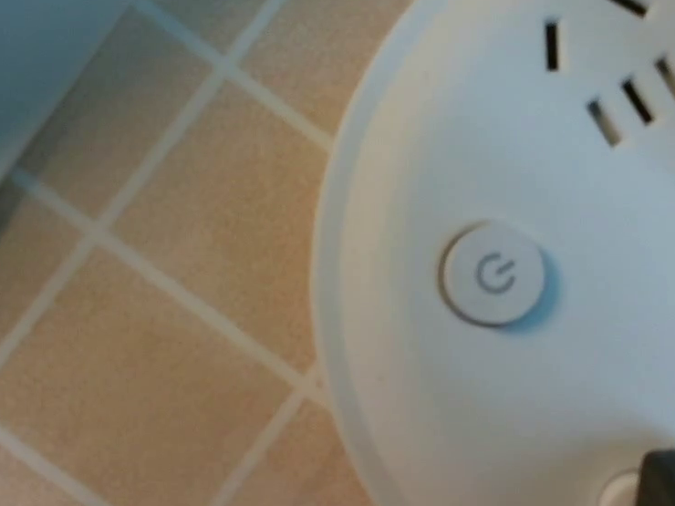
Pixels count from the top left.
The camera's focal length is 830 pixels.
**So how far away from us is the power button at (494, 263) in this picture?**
0.12 m

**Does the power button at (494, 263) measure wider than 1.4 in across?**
no

